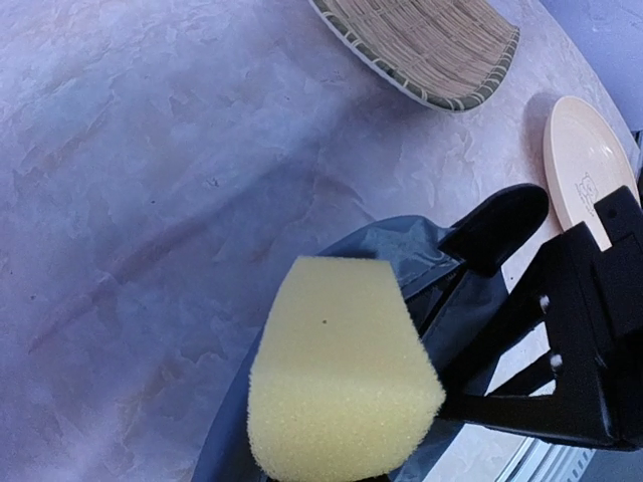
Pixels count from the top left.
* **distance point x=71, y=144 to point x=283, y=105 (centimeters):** 13.5
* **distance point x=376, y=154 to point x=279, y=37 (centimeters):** 11.0
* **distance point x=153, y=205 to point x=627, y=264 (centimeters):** 21.8
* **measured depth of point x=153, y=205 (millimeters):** 180
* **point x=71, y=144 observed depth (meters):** 0.169
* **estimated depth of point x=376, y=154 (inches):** 9.0
